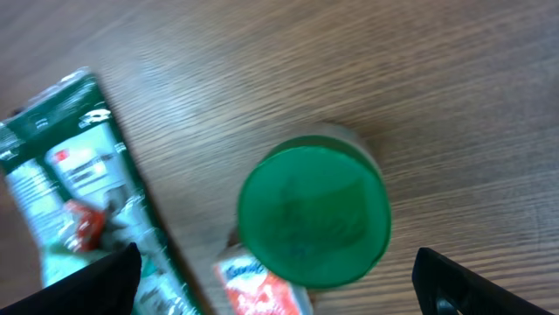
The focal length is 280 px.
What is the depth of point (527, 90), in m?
0.160
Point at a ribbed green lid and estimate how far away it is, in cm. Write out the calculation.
Location: (315, 206)
Edges: (264, 159), (371, 267)
Span in the image = √((371 - 264)² + (267 - 159)²) = 152 px
Actual span ≈ 6.3 cm
Distance = focal length × actual span / span in the image = 280 × 6.3 / 152 = 11.6 cm
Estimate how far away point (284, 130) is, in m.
0.199
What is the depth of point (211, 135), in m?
0.212
